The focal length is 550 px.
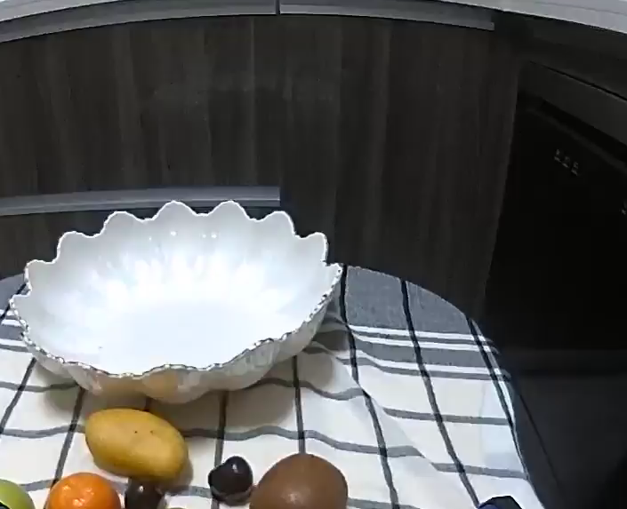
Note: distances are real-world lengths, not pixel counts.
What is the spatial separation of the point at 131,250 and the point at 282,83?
0.451 metres

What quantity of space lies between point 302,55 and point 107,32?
323mm

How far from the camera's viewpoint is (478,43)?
33.60 inches

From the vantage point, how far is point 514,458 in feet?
1.208

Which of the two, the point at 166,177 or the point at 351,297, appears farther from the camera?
the point at 166,177

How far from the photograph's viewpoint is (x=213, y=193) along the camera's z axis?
96.0cm

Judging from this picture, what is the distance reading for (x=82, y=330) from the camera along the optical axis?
470 millimetres

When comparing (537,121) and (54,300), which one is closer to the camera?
(54,300)

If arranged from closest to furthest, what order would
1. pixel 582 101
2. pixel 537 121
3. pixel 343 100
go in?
1. pixel 582 101
2. pixel 537 121
3. pixel 343 100

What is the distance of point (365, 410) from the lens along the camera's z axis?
0.402m

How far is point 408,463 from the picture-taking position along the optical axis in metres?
0.357

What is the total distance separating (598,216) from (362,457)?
455 millimetres

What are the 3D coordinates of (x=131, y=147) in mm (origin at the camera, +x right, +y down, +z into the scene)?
(-312, -194, 916)

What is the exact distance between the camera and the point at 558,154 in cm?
72.3

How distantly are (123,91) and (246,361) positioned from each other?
2.213 feet

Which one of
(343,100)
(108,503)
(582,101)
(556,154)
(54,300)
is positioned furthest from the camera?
(343,100)

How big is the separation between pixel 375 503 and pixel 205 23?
0.762m

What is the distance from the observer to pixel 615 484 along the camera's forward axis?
54.0 centimetres

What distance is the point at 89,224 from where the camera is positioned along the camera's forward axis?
38.22 inches

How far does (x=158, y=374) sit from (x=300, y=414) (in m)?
0.117

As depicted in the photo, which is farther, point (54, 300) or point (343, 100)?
point (343, 100)

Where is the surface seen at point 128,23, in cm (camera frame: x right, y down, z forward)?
(-28.8, -39.1, 81.4)

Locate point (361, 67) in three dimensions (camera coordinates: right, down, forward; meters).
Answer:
(0.084, -0.309, 0.872)
